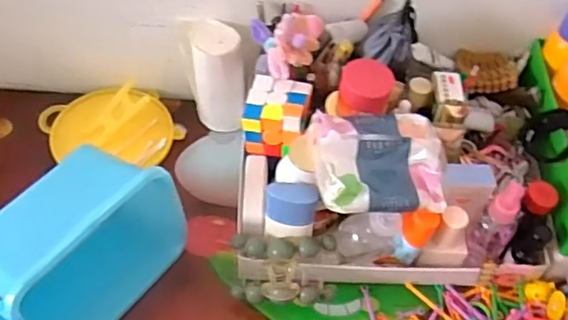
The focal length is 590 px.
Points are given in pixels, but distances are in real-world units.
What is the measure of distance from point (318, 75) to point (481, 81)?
174 mm

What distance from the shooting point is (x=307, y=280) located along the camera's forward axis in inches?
21.63

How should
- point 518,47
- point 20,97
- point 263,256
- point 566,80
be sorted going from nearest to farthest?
point 263,256 → point 566,80 → point 518,47 → point 20,97

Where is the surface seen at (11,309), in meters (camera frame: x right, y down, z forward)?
(-0.201, 0.111, 0.439)

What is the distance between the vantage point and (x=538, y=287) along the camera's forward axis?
558 millimetres

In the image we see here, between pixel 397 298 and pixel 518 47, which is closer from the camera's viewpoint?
pixel 397 298

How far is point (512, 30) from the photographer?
648mm

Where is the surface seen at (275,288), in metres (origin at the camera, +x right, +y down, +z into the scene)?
(-0.008, 0.114, 0.523)

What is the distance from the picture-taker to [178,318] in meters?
0.568

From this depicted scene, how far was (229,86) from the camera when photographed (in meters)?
0.624

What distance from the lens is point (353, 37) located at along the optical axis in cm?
59.0

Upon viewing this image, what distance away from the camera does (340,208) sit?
478 millimetres

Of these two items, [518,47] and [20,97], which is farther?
[20,97]

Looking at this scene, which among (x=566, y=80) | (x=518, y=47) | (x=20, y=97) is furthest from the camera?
(x=20, y=97)

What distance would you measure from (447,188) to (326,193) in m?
0.134

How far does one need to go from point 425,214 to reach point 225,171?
0.812ft

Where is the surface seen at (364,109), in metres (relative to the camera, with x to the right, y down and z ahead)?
(0.072, -0.045, 0.525)

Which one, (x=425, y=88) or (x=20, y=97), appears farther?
(x=20, y=97)

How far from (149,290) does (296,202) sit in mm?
181

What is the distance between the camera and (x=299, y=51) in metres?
0.551

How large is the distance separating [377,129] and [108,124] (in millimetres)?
308

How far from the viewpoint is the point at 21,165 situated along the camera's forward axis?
2.161 ft

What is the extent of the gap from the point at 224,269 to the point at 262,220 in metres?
0.076
